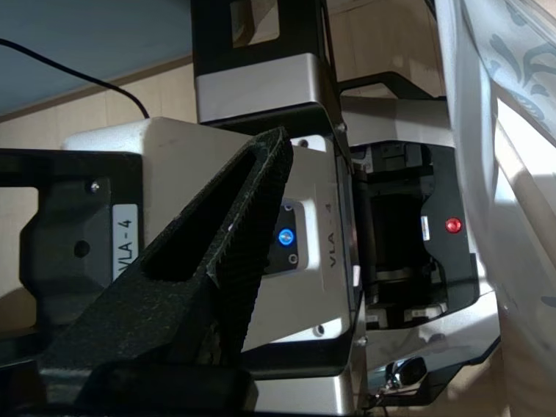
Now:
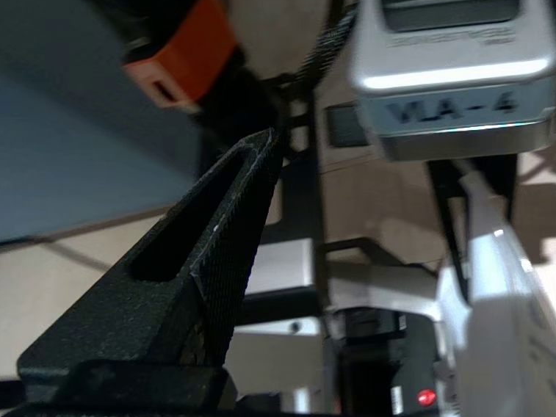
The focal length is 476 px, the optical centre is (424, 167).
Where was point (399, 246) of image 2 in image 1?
[428, 84]
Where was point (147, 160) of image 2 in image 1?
[160, 1]
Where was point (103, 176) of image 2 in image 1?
[122, 22]
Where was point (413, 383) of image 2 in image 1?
[441, 211]
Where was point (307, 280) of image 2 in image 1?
[313, 97]
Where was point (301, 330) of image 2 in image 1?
[309, 146]
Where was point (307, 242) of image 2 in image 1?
[309, 58]
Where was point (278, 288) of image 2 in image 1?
[281, 107]
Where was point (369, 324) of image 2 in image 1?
[398, 159]
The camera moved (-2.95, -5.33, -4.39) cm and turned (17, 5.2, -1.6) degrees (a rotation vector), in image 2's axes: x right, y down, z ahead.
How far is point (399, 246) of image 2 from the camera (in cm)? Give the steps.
In image 1: (428, 84)
Lens distortion: small
Corrected for the turn = (428, 84) rotated by (-17, -5.2, 1.6) degrees = (385, 226)
Disparity in y = 226 - 246 = -20 px
Pixels from centre = 226 - 167 = 59 px
Depth = (focal length * move down - pixels from centre * move ahead) / disparity = (476 * (-5.33) - 59 * (-4.39)) / (-20) = (-2537.08 - (-259.01)) / (-20) = -2278.07 / (-20) = 113.9 cm
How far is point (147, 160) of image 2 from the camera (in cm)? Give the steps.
In image 1: (160, 1)
Lens distortion: small
Corrected for the turn = (160, 1) rotated by (-17, -5.2, 1.6) degrees = (121, 136)
Disparity in x = 121 - 147 = -26 px
Pixels from centre = 121 - 424 = -303 px
Depth = (focal length * move right - pixels from centre * move ahead) / disparity = (476 * (-2.95) - (-303) * (-4.39)) / (-26) = (-1404.2 - 1330.17) / (-26) = -2734.37 / (-26) = 105.2 cm
